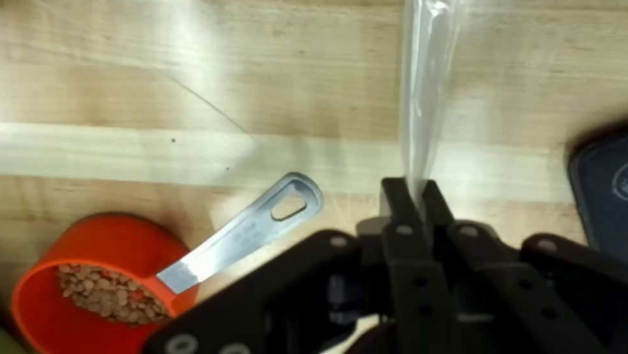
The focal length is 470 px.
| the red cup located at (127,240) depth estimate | 0.207 m |
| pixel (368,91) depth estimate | 0.184 m |
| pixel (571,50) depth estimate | 0.170 m |
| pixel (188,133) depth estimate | 0.199 m |
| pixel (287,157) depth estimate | 0.201 m |
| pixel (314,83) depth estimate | 0.184 m |
